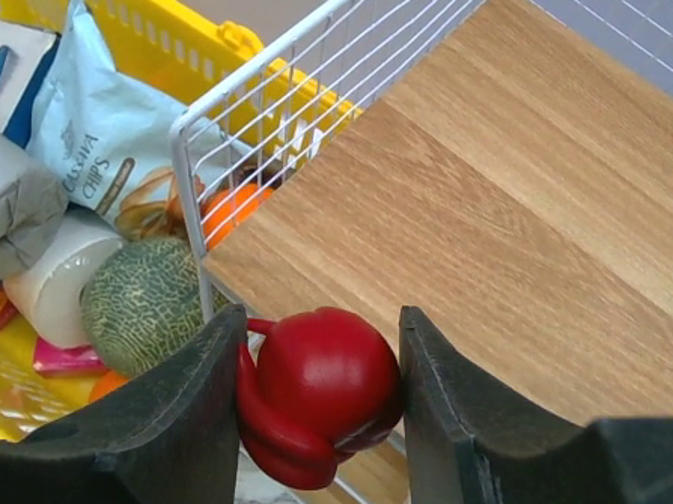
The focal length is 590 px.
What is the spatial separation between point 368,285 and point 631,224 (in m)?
0.105

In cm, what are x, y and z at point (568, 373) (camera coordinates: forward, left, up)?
(18.9, -7.5, -3.9)

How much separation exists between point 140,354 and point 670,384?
1.154 feet

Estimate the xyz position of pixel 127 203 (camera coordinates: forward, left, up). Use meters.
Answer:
(0.469, 0.165, 0.038)

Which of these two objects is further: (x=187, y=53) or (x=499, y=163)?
(x=187, y=53)

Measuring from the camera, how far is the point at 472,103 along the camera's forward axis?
0.231 m

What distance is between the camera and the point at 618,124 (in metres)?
0.238

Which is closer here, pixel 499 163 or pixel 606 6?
pixel 499 163

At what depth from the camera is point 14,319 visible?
1.881 ft

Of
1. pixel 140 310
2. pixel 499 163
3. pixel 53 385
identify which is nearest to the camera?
pixel 499 163

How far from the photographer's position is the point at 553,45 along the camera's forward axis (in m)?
0.251

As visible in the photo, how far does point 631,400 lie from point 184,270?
13.27 inches

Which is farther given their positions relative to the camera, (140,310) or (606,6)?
(140,310)

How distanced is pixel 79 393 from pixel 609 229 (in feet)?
1.637

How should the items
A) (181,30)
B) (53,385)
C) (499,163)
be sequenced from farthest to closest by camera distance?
1. (53,385)
2. (181,30)
3. (499,163)

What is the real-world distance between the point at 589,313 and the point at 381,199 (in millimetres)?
81

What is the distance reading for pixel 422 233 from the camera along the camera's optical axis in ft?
0.667

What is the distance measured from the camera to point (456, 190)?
0.699ft

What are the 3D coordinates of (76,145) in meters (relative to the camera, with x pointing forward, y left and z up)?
(0.458, 0.201, 0.083)

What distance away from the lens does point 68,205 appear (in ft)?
1.706

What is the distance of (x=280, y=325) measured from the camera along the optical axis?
0.135 metres

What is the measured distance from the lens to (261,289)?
18.7 centimetres

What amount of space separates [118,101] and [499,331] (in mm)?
349
